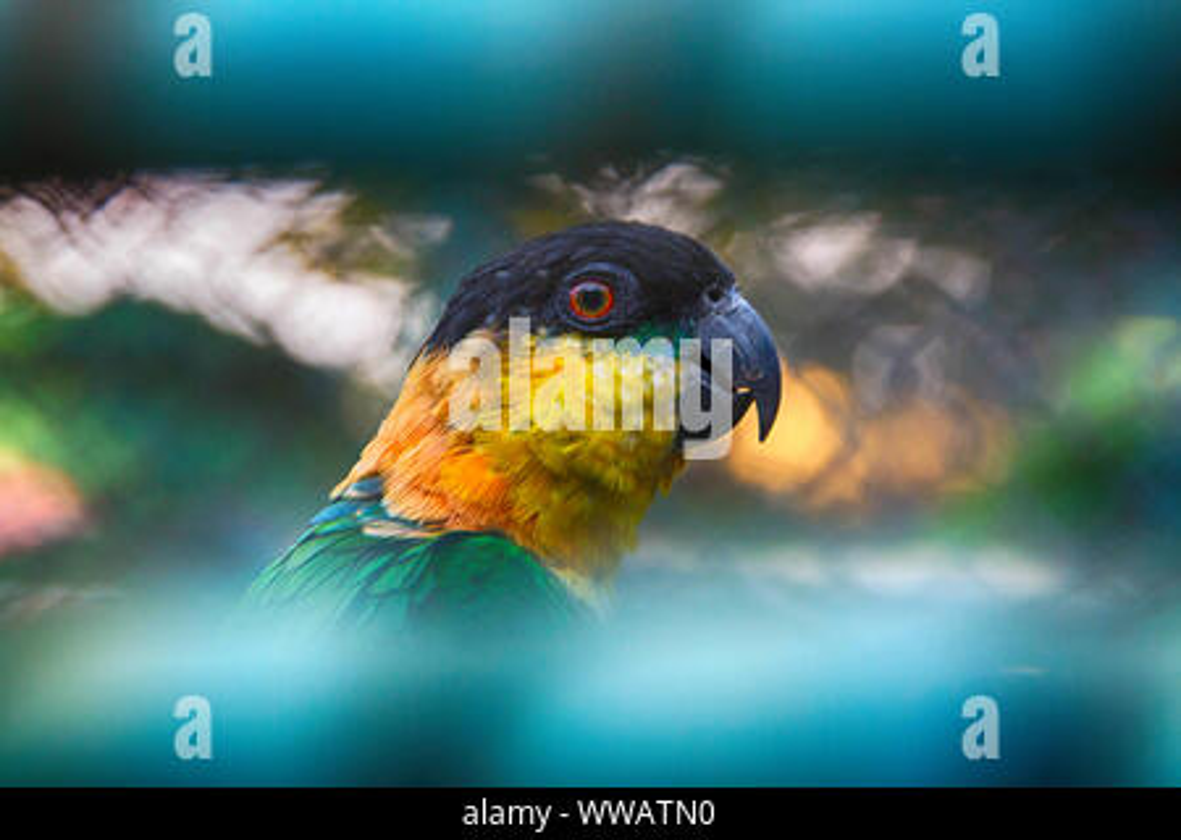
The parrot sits 224 mm from the camera.
